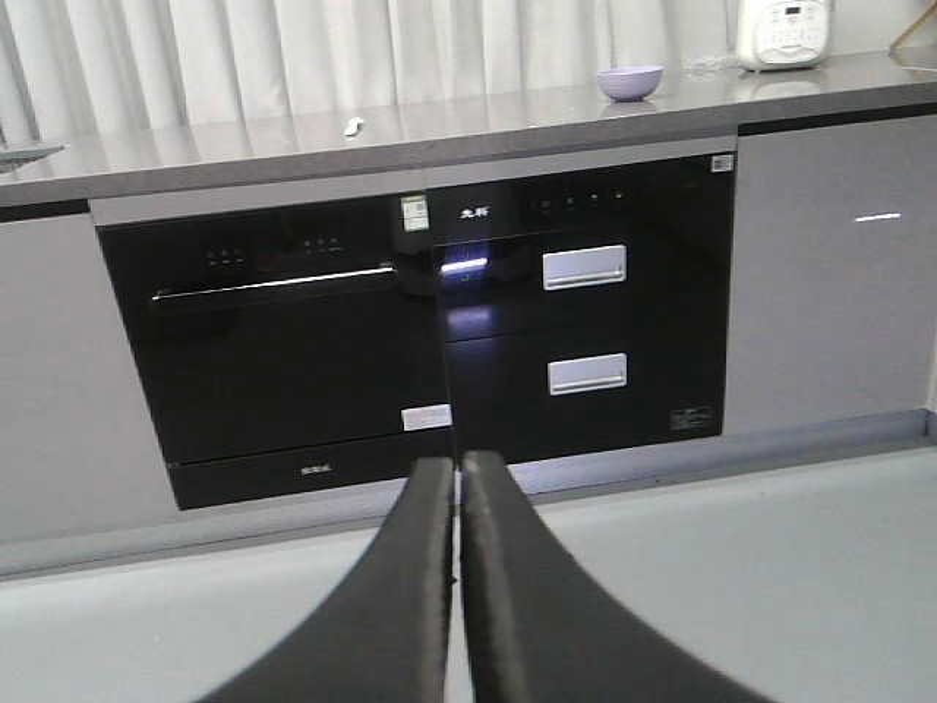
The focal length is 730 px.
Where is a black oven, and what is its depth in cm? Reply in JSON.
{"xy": [281, 322], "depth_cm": 137.7}
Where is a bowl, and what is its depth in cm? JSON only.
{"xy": [625, 84], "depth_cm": 142.3}
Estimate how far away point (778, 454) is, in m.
1.647
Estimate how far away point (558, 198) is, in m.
1.354
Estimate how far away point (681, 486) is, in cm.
161.1
